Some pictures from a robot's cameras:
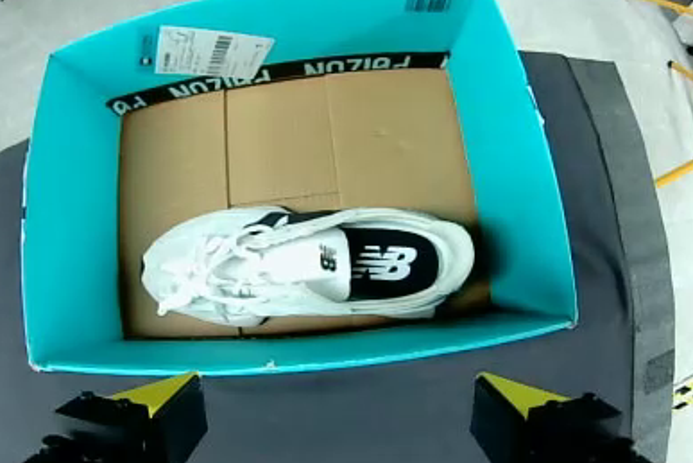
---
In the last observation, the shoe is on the left.
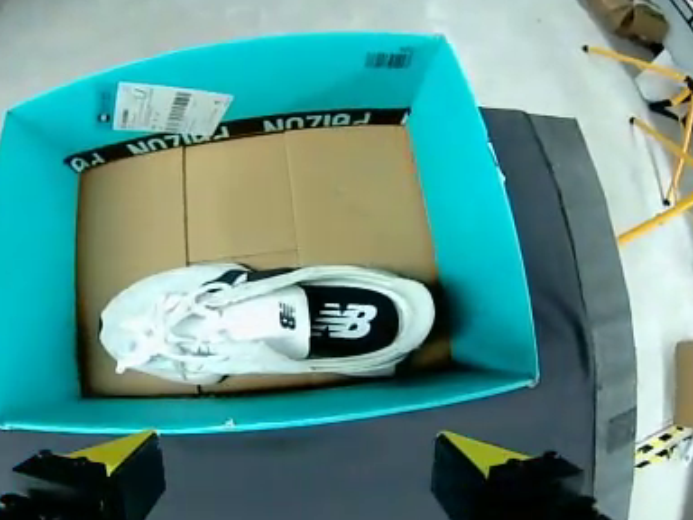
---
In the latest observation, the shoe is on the left.
